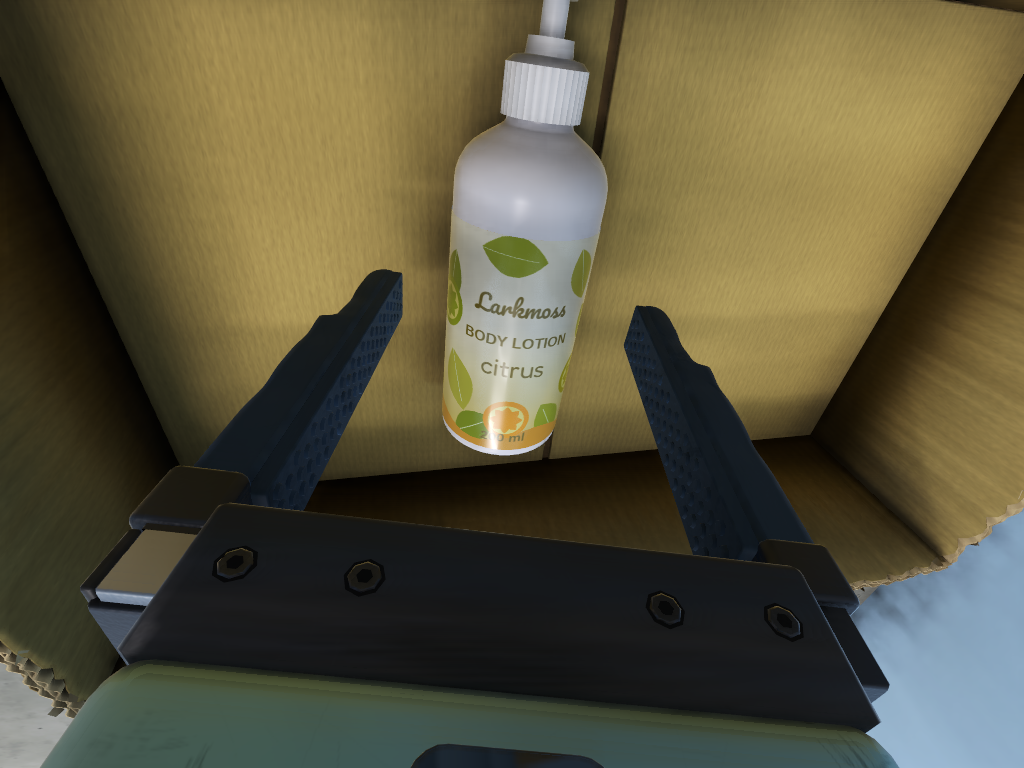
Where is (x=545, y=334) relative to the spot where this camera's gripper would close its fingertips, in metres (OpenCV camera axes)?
(0.010, 0.008, 0.004)

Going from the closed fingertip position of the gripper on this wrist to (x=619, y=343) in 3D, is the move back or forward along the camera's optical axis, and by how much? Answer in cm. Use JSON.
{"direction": "forward", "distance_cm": 7.9}

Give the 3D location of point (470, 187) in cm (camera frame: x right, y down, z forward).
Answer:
(-1.3, -6.2, 14.7)

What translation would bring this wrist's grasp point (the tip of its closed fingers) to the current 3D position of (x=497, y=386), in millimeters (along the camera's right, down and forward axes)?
(-8, 27, 14)

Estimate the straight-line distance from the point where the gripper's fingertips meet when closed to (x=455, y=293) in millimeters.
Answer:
24

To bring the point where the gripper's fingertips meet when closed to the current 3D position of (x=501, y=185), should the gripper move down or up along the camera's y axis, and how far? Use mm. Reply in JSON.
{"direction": "up", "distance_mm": 34}

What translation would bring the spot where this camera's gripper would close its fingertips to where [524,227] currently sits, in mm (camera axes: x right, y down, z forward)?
(2, -23, -21)

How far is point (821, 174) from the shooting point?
0.213 m

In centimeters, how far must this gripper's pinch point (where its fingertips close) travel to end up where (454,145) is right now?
6.8

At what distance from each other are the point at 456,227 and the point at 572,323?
5.5cm

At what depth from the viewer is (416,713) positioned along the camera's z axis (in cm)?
4.5

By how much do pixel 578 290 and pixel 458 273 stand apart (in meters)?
0.043

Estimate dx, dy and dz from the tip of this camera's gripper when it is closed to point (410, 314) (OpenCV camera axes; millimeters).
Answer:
(-48, -5, 45)

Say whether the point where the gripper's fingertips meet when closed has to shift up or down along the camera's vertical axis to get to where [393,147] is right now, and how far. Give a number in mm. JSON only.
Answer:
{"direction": "up", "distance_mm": 61}

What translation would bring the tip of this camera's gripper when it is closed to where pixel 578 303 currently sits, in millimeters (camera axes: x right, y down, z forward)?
(23, -4, 7)

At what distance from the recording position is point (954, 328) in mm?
238

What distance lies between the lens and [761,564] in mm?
65

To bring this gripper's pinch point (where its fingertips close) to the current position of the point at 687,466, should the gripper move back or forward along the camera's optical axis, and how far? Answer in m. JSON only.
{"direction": "back", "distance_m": 0.059}

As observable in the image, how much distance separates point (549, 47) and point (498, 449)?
5.59 inches

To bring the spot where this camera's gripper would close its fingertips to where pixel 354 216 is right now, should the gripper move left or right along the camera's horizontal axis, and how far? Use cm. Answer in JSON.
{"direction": "left", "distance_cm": 6.4}
